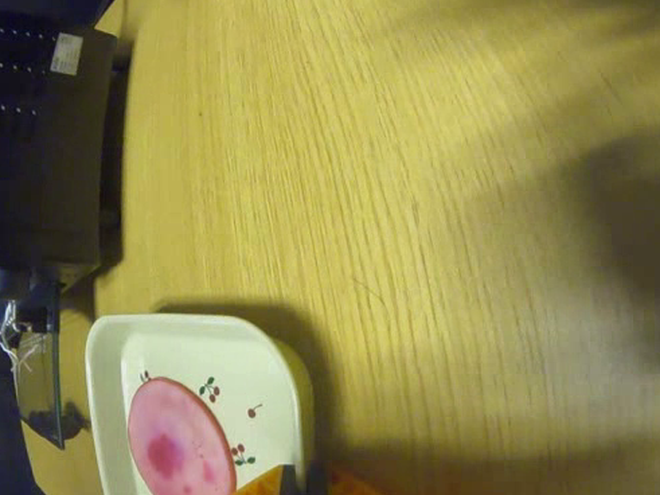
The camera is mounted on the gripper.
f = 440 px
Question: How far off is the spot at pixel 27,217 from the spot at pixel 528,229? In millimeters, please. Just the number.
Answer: 261

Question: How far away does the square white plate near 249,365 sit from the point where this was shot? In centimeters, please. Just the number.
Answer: 17.0

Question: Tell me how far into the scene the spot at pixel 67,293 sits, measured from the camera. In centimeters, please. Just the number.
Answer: 38.2

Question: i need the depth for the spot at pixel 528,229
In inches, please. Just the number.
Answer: 4.3

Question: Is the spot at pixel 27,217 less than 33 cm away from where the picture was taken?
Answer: yes

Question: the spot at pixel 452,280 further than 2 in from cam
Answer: yes

